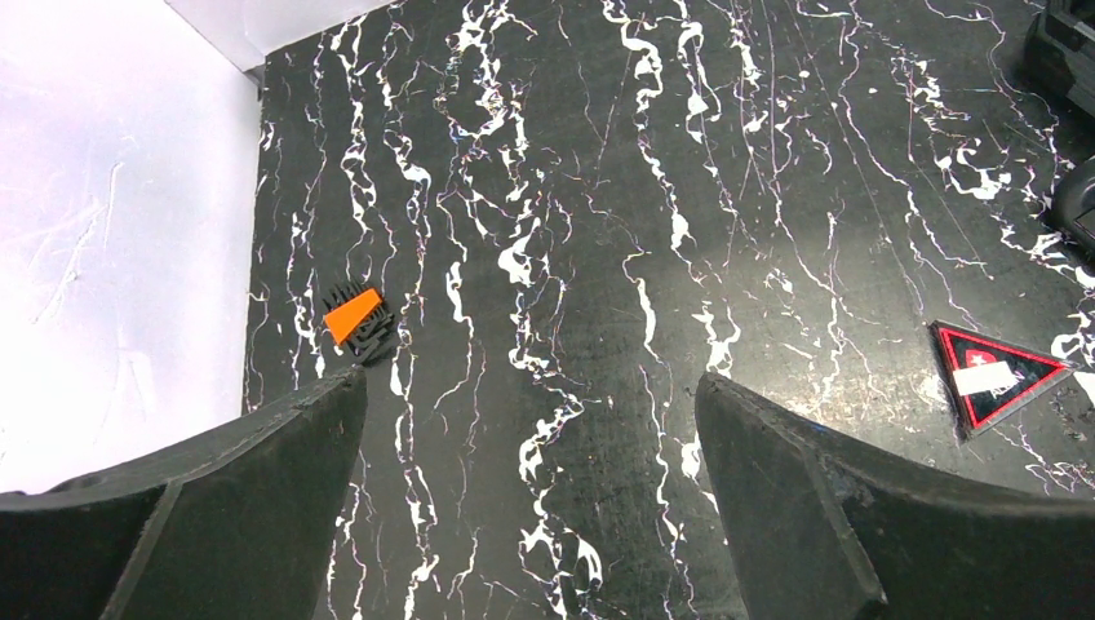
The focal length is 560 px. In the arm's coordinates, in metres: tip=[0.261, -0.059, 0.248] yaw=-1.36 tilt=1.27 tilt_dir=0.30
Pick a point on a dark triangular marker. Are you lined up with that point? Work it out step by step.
Dark triangular marker: pixel (997, 373)
Spot straight below the gripper: (639, 473)
Offset right in the image ≈ 0.205 m
Offset up in the image ≈ 0.045 m
Image right, in the arm's axes = (cos(yaw), sin(yaw)) = (cos(-1.36), sin(-1.36)) = (0.209, -0.978)
Image up, in the arm's axes = (-sin(yaw), cos(yaw)) = (0.978, 0.209)
Move = offset right * image right + offset up * image up = 0.205 * (0.209, -0.978) + 0.045 * (0.978, 0.209) = (0.087, -0.191) m
Target = tip + move = (0.261, -0.059) + (0.087, -0.191) = (0.348, -0.250) m
Distance to move = sqrt(0.087^2 + (-0.191)^2) = 0.210 m
Lined up (within 0.02 m)? 0.210 >= 0.02, so no
